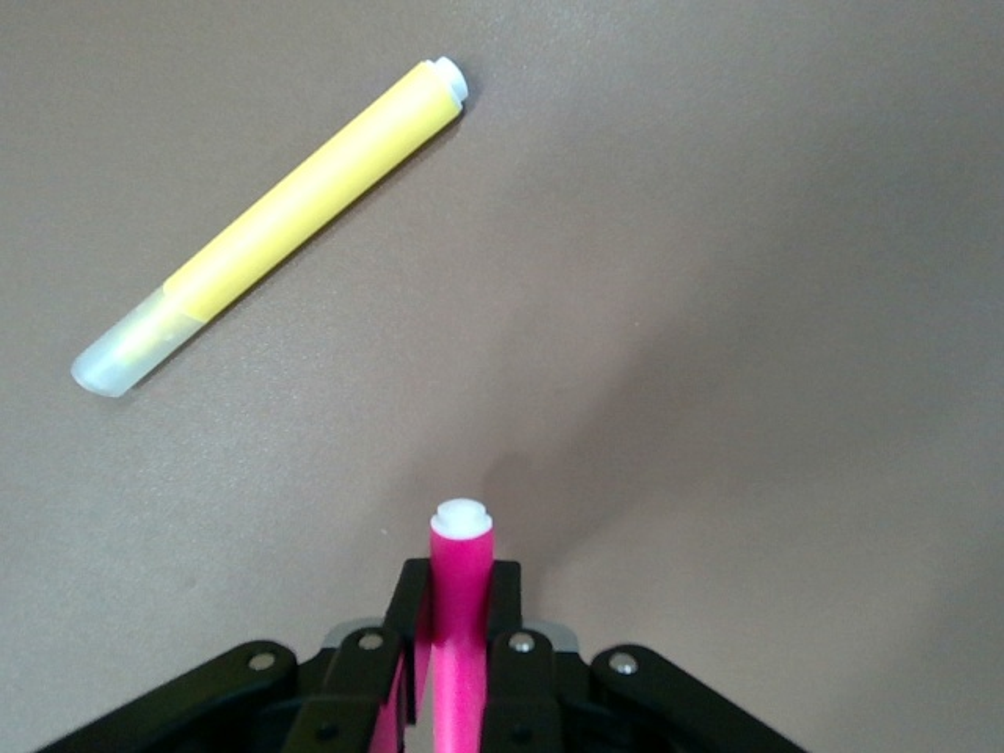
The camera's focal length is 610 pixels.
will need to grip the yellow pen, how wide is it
1.5 cm

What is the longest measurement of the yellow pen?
13.4 cm

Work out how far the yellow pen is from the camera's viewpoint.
15.6 cm

